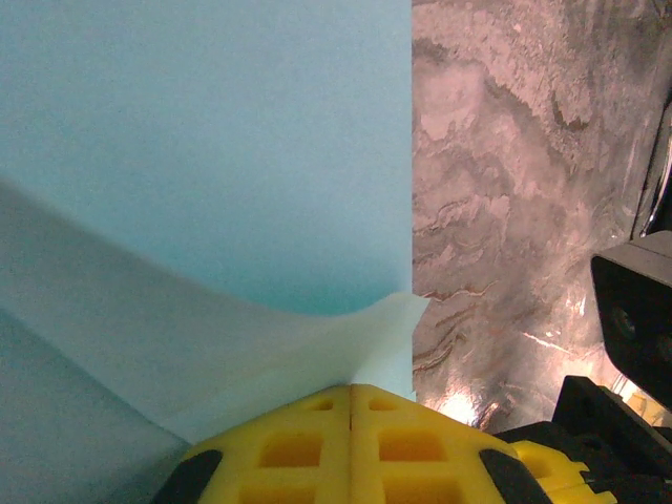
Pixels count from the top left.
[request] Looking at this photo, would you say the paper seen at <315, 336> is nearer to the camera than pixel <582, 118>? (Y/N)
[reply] Y
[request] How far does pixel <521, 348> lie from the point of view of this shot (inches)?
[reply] 6.7in
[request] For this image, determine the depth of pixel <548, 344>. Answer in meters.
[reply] 0.198m
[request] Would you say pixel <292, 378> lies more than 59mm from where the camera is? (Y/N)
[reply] Y
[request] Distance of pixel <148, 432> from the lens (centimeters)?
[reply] 6.1cm
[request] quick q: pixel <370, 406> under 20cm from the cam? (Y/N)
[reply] Y
